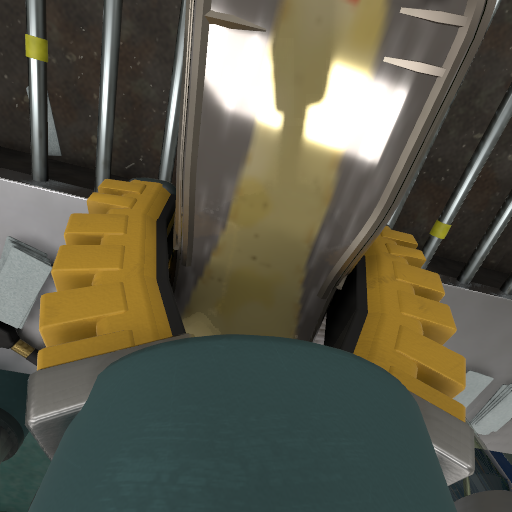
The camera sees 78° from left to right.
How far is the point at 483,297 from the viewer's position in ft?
1.152

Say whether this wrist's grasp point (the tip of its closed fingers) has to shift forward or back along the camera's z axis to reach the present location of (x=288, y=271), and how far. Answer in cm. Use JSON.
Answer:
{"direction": "back", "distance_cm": 3.1}

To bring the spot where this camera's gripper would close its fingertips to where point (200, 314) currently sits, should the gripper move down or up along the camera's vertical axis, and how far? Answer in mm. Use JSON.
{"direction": "down", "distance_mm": 22}

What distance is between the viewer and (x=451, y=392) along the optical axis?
6.9 centimetres

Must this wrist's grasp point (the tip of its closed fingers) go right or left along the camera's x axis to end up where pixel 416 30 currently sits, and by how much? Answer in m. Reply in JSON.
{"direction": "right", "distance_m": 0.030}

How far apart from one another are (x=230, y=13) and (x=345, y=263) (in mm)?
62

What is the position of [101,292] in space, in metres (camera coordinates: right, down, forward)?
(-0.033, 0.008, 0.068)

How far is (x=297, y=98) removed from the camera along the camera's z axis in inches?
2.68

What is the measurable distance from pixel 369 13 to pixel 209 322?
8.6 centimetres

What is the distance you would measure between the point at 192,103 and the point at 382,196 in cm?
4.9

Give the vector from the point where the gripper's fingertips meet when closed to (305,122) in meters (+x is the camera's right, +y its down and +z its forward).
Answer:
(0.011, -0.026, -0.048)

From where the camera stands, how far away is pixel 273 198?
0.079 metres

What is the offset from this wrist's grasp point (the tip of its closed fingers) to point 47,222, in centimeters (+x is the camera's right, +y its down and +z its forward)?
(-20.2, -2.9, 18.5)

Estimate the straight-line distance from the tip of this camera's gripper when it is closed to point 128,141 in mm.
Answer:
339

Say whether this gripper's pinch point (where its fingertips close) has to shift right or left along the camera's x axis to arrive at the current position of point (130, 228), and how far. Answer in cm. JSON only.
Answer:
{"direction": "left", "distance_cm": 3.5}

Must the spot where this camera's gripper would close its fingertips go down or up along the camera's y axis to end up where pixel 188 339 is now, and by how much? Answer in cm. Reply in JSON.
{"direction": "down", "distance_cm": 1.6}

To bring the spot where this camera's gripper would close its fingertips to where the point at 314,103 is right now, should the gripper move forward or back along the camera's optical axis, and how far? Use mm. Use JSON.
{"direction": "back", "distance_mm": 50}

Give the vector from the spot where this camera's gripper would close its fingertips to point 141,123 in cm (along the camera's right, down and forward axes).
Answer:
(-13.8, -15.6, 25.9)

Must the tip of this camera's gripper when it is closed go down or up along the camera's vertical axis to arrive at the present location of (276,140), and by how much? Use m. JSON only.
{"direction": "up", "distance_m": 0.023}

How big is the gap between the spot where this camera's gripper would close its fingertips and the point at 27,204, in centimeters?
28.2
